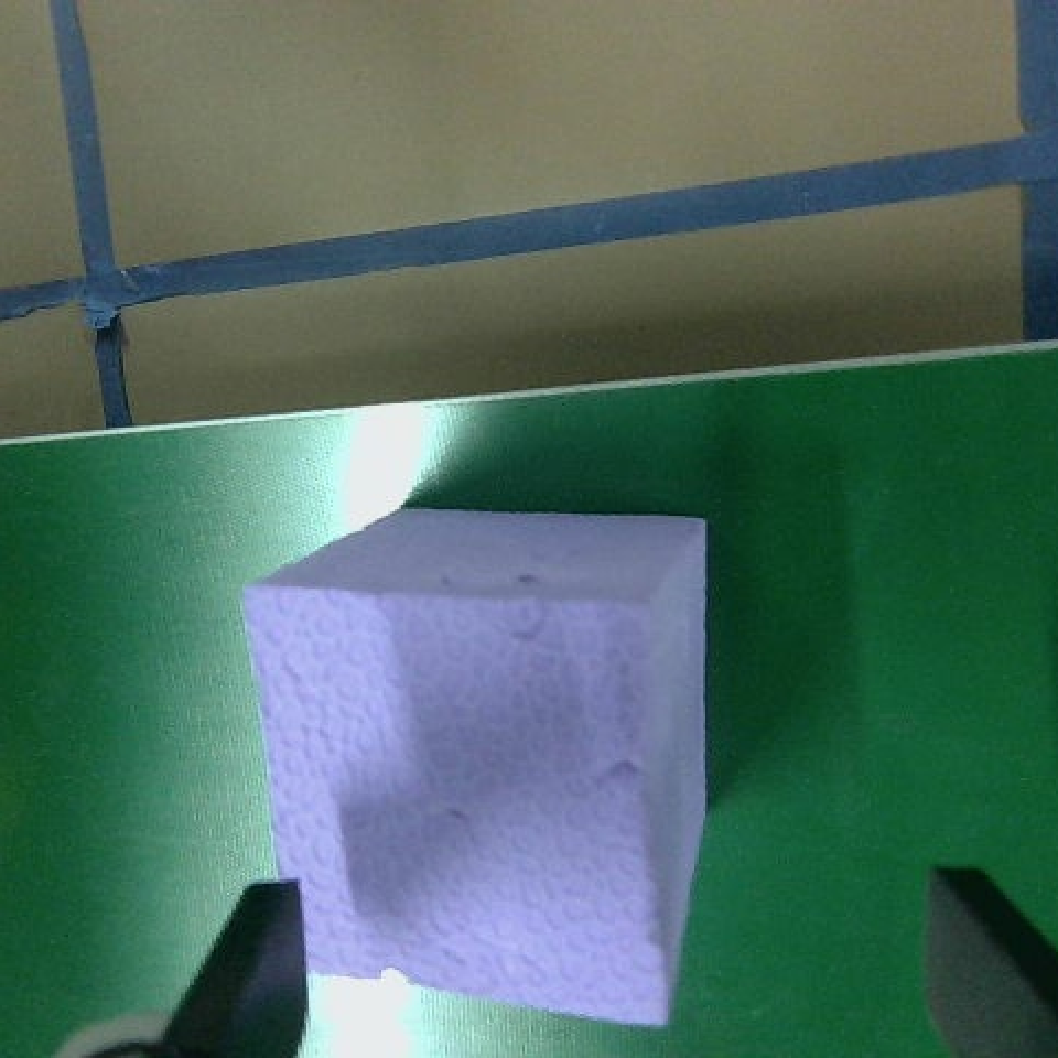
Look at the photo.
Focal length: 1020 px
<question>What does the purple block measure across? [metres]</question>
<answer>0.074 metres</answer>
